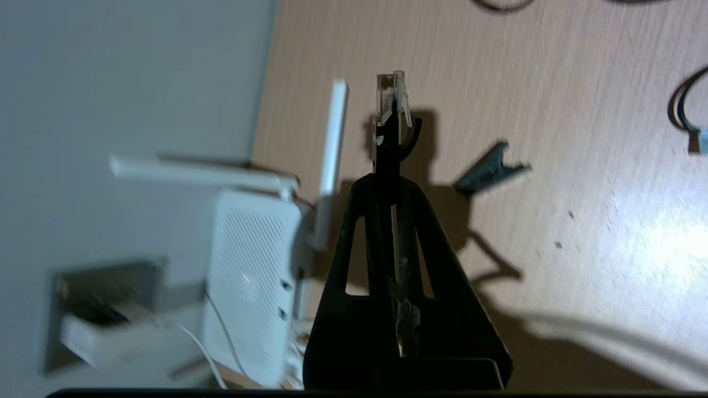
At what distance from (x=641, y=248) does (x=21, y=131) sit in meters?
0.462

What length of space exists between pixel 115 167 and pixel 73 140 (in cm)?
3.8

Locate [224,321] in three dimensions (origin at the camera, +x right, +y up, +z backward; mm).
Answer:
(-158, -143, -435)

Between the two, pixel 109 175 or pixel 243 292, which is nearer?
pixel 109 175

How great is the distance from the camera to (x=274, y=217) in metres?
0.396

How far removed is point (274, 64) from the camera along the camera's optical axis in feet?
1.467

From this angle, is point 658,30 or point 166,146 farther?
point 166,146

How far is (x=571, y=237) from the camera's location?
0.985ft

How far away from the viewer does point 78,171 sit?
286 millimetres

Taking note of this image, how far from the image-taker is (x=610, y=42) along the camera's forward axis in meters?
0.286

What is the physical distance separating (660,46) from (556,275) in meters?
0.193

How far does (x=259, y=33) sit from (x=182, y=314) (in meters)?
0.343

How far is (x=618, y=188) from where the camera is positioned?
0.933 feet

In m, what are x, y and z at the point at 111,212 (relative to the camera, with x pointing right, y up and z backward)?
(-0.214, -0.008, -0.315)

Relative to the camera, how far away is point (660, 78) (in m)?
0.272

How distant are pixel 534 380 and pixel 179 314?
36.8cm

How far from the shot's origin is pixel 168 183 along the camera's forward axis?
0.362m

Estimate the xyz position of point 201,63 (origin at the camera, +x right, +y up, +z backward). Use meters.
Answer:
(-0.158, 0.144, -0.369)

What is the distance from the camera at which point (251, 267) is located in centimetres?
41.3

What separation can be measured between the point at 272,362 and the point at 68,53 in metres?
0.344
